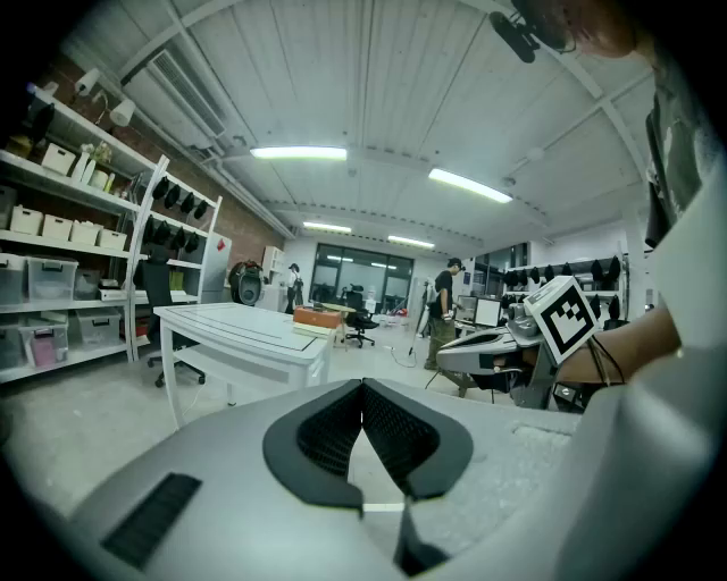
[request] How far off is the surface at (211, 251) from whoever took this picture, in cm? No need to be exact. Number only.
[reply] 195
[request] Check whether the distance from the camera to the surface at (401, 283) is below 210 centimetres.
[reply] nope
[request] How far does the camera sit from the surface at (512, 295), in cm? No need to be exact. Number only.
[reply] 225
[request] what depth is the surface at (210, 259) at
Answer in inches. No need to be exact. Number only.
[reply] 77
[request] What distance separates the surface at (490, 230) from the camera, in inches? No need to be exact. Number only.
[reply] 129
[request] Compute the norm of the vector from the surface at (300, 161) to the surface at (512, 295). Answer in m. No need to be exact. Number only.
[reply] 4.07
